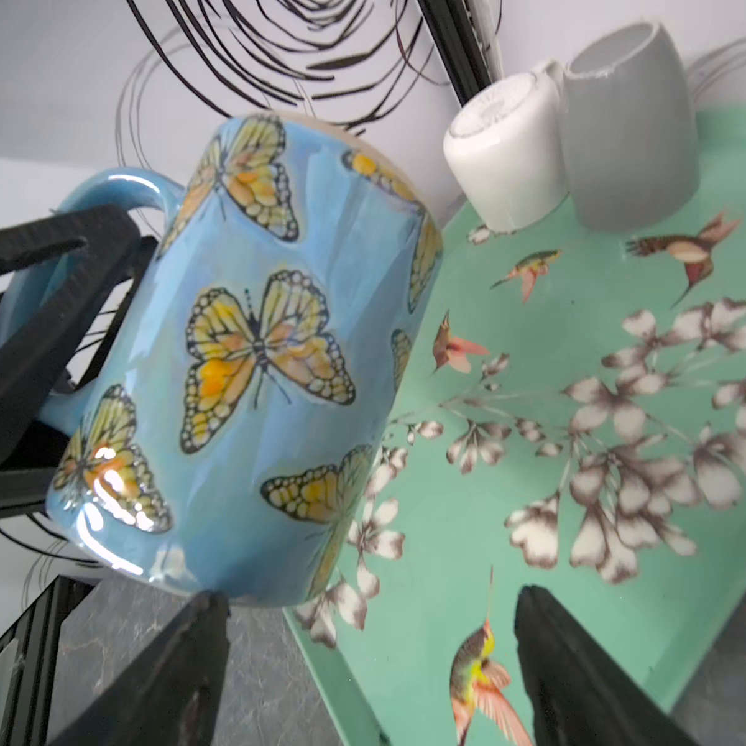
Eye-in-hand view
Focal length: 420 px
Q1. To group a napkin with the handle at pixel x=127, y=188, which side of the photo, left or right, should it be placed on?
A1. left

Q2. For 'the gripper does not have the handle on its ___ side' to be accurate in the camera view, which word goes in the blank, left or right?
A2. right

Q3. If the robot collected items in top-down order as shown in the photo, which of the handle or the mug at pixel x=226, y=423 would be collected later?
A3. the mug

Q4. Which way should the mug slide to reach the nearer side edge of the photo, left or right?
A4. left

